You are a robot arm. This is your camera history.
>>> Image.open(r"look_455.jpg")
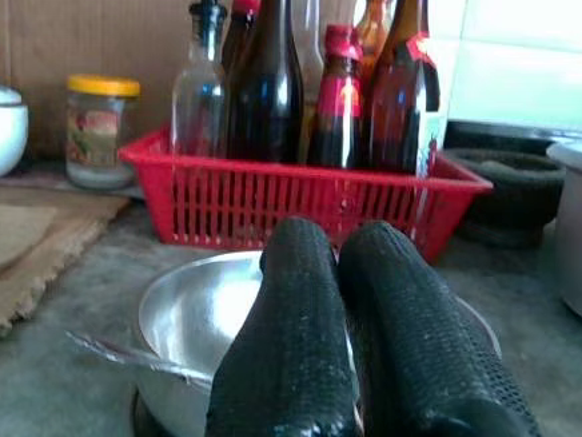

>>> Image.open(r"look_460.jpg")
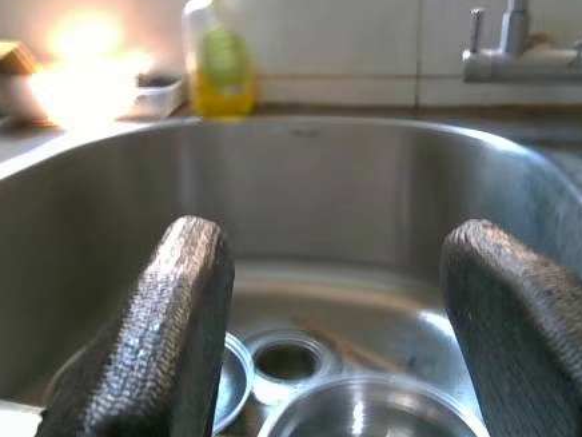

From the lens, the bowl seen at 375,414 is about 42.4 centimeters away.
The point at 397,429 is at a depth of 41.7 centimeters.
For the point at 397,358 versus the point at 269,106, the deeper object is the point at 269,106.
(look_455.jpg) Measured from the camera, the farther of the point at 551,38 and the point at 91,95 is the point at 551,38.
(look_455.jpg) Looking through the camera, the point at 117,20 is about 60.2 centimeters away.
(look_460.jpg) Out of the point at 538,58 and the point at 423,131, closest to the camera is the point at 538,58.
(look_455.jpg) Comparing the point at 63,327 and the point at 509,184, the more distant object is the point at 509,184.
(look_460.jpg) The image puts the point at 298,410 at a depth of 41.2 centimeters.
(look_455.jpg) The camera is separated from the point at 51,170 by 61.2 centimeters.
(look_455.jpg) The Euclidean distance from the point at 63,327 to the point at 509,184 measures 42.0 centimeters.
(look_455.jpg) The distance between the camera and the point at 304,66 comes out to 49.9 centimeters.
